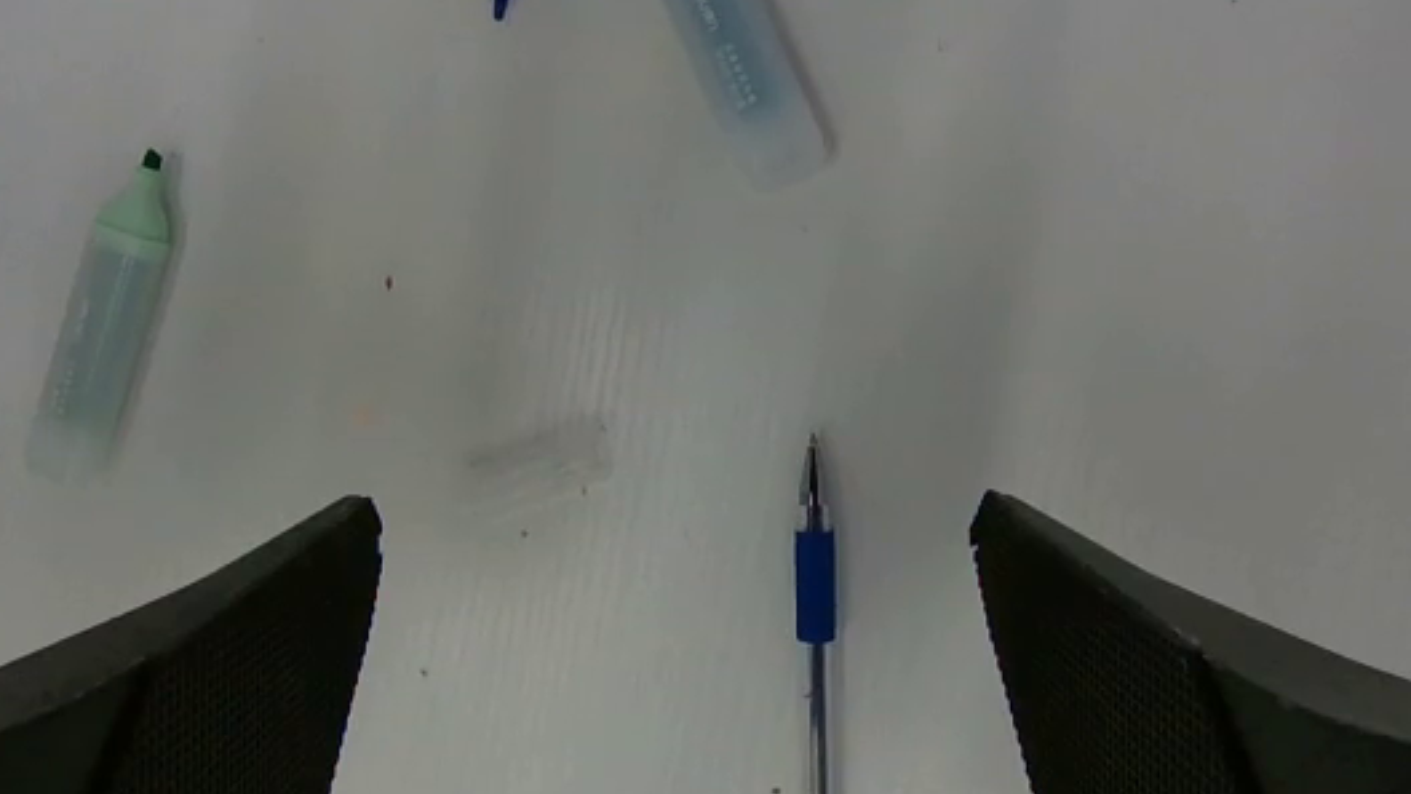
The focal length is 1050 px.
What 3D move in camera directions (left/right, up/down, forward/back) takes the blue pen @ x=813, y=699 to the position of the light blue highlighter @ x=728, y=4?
2.3 cm to the left; 18.3 cm up; 0.6 cm back
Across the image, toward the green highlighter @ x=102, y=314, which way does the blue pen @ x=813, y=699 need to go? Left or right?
Left
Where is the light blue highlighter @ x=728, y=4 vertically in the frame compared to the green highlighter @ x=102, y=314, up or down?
Up
